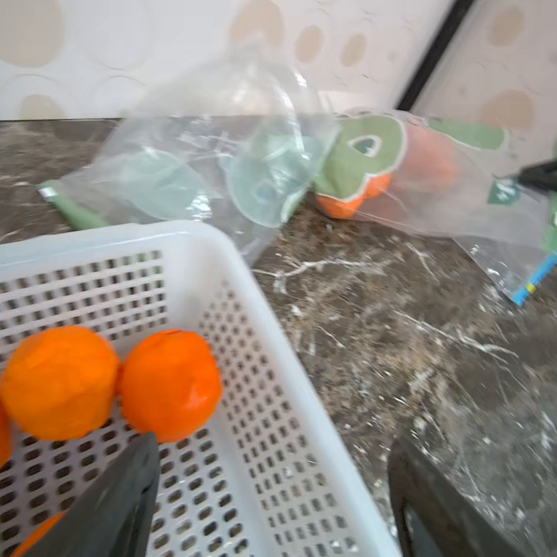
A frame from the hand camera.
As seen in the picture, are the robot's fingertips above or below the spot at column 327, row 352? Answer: In the picture, the robot's fingertips are below the spot at column 327, row 352.
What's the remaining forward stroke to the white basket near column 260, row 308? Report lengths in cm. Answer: The along-axis distance from the fingertips to the white basket near column 260, row 308 works out to 12.0 cm.
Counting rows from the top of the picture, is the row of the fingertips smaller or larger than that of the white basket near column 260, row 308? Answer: The row number is larger for the fingertips.
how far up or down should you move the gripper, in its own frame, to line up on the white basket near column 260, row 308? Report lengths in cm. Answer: In the gripper's own frame, the vertical correction needed to align with the white basket near column 260, row 308 is 2.8 cm down.
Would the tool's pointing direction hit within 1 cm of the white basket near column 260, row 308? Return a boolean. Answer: False
